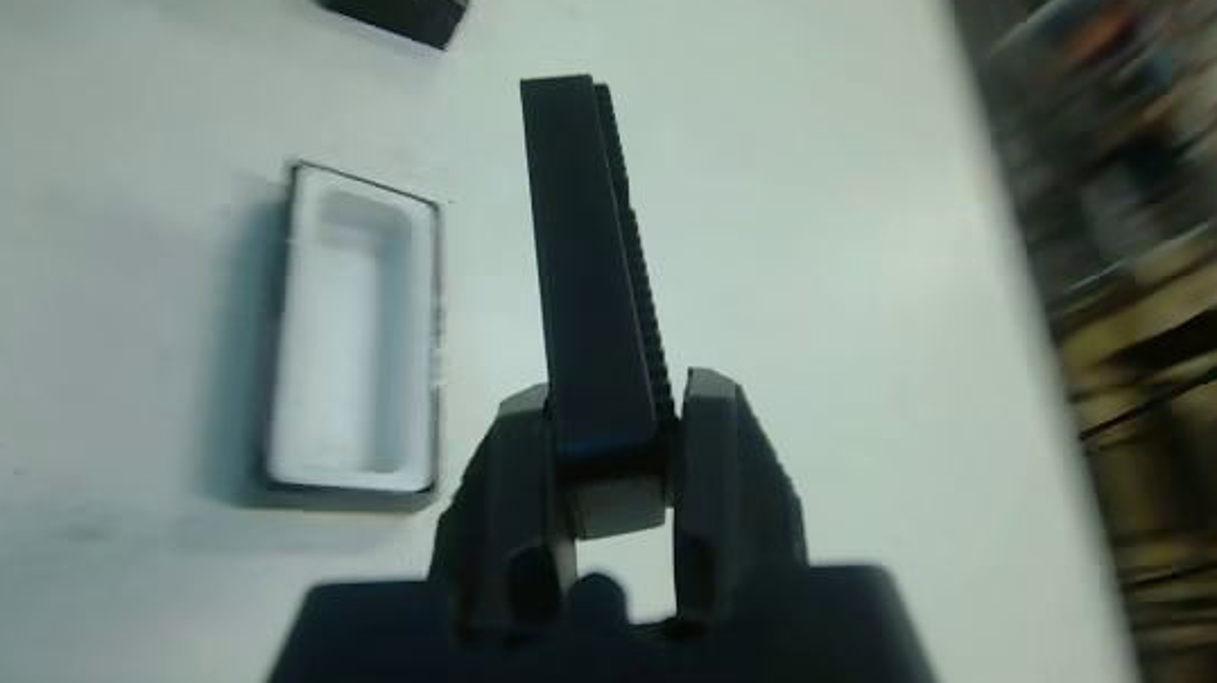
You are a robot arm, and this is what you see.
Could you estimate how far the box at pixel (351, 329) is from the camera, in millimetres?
I'd estimate 227 mm.
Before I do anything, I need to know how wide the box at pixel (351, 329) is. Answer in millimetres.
47 mm wide.
